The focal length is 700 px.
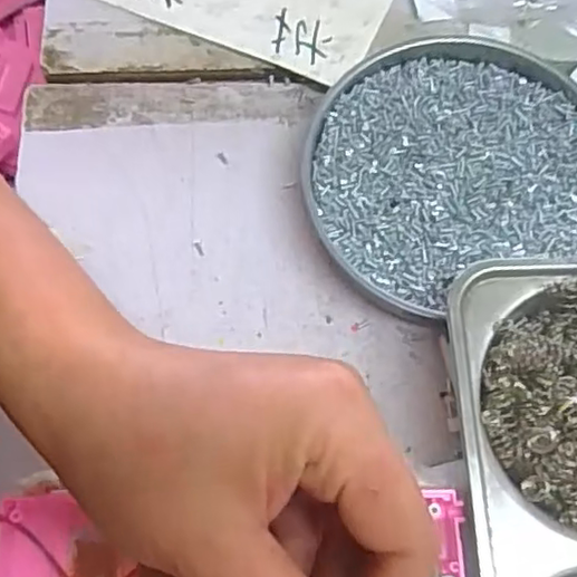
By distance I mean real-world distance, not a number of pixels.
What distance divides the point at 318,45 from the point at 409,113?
0.059m

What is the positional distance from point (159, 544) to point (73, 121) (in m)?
0.239

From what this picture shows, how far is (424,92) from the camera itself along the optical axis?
0.333 metres

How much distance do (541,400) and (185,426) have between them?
14.6cm

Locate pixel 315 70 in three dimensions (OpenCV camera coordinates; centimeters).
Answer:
(1.3, -10.4, 34.5)

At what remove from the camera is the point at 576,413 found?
255 millimetres

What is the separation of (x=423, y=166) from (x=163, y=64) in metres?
0.137

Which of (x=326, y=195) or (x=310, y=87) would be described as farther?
(x=310, y=87)

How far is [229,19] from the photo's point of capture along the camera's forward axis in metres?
0.357

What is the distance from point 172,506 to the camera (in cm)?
17.2

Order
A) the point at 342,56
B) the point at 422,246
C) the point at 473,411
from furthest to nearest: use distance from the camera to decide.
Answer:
the point at 342,56, the point at 422,246, the point at 473,411

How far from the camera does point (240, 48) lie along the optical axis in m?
0.348

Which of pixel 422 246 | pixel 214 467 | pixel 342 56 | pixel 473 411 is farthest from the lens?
pixel 342 56

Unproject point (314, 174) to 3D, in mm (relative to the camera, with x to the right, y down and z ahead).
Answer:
(12, -51, 321)

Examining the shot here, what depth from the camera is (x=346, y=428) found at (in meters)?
0.171

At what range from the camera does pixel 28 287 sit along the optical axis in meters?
0.208

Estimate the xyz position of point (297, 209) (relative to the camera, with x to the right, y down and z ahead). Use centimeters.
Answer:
(0.4, -3.7, 33.1)

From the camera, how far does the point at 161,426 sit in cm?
17.6

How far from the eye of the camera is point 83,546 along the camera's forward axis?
25.3 centimetres

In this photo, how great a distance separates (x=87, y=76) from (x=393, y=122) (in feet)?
0.496

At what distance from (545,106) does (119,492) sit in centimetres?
25.8

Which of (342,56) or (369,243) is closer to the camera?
(369,243)

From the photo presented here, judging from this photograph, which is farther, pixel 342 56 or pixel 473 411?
pixel 342 56
